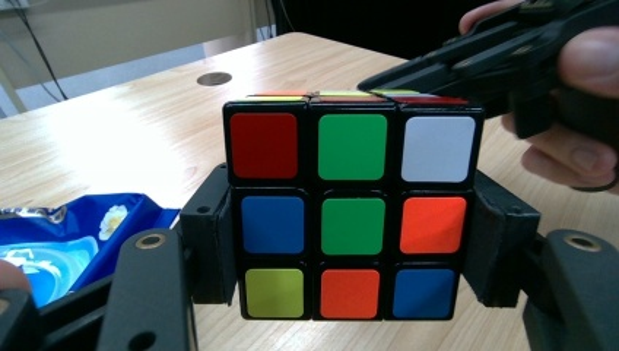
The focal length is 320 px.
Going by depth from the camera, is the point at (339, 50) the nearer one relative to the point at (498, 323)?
No.
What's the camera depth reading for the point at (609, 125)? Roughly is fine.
About 139 millimeters.
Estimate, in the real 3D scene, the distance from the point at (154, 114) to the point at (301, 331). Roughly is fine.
About 307 millimeters.
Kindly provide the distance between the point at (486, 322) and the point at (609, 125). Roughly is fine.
About 116 millimeters.
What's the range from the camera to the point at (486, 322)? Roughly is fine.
About 176 millimeters.
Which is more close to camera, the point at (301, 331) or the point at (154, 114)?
The point at (301, 331).
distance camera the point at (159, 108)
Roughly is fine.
About 382 millimeters.
